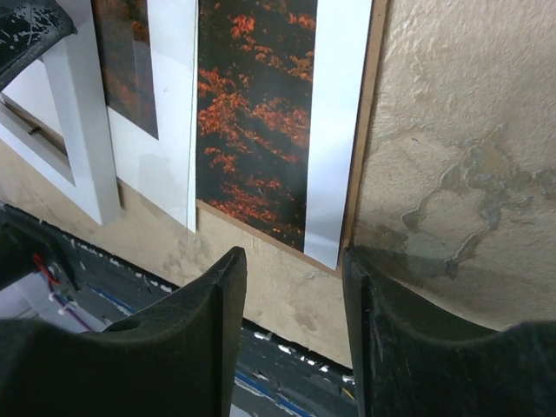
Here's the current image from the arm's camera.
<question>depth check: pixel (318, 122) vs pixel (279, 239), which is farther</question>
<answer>Pixel (279, 239).</answer>
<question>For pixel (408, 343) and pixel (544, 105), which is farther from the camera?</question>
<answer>Pixel (544, 105).</answer>
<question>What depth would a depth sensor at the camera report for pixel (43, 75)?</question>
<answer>225 mm.</answer>
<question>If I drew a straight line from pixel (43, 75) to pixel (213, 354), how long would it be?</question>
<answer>212 mm.</answer>
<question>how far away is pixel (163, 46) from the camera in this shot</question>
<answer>151 mm.</answer>
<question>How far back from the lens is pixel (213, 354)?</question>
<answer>90 mm.</answer>
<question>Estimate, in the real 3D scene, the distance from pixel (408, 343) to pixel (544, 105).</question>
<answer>67 mm.</answer>
